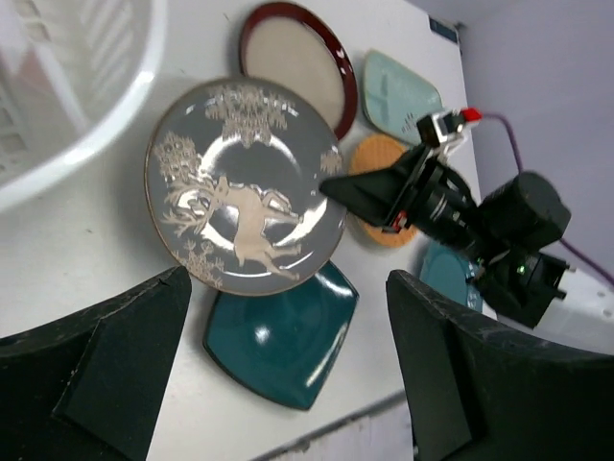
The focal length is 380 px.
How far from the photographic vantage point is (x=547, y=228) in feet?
1.147

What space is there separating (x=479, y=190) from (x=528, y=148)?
13.0cm

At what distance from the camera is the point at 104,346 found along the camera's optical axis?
8.7 cm

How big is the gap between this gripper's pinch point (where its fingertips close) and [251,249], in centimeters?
21.2

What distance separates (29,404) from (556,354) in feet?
0.295

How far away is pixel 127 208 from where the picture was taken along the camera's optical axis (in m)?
0.371

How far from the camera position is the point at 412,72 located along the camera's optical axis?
2.199 feet

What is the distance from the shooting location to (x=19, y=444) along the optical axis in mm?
65

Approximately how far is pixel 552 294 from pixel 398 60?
49.1 centimetres

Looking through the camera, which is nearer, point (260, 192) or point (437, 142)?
point (260, 192)

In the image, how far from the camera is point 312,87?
54.3 cm

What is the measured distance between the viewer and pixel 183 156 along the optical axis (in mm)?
332

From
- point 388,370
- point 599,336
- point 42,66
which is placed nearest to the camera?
point 42,66

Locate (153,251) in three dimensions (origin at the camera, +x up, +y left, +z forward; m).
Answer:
(-0.017, 0.149, 0.382)

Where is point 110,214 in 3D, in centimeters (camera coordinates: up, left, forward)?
(1.9, 18.2, 36.1)

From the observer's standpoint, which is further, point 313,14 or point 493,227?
point 313,14

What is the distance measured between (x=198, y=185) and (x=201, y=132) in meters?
0.050

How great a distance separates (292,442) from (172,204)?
326 mm

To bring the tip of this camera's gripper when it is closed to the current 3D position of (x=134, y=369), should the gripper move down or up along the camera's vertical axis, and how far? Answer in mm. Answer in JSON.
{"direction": "down", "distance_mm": 20}

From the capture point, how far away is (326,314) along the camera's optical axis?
490 mm

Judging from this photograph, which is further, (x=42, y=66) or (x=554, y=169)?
(x=554, y=169)

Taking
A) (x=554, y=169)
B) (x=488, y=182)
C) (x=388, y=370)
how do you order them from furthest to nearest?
(x=488, y=182) > (x=554, y=169) > (x=388, y=370)

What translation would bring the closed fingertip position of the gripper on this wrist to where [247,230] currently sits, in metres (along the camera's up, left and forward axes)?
(0.020, 0.044, 0.211)

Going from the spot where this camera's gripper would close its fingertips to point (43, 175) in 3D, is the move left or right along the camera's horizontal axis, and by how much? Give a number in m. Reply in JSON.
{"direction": "left", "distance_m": 0.121}

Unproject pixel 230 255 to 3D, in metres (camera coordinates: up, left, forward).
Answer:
(-0.020, 0.063, 0.346)

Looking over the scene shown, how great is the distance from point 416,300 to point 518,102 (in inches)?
34.46

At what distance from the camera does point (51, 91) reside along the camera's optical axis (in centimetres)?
33.3
